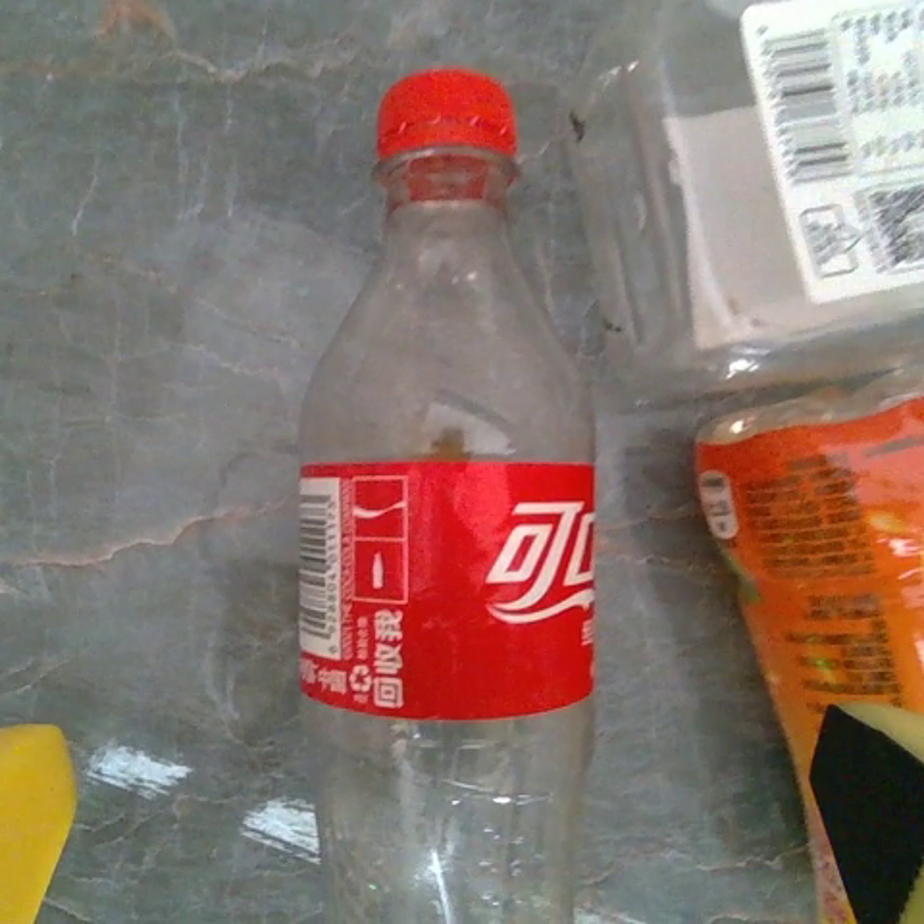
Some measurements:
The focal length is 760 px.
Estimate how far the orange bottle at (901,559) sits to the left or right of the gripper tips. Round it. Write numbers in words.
nine centimetres right
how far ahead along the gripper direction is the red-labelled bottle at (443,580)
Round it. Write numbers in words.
four centimetres
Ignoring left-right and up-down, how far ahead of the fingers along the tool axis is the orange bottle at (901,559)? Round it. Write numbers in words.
five centimetres
